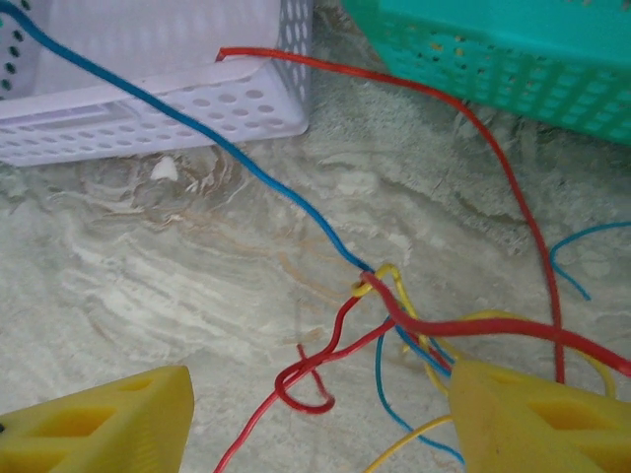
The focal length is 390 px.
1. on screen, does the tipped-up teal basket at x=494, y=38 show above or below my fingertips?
Above
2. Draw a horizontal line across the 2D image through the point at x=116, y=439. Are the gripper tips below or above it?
Above
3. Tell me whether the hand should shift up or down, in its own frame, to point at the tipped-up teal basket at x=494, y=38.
Up
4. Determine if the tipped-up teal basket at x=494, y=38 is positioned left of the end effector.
Nope
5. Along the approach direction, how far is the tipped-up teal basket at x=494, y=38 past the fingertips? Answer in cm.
Approximately 5.8 cm
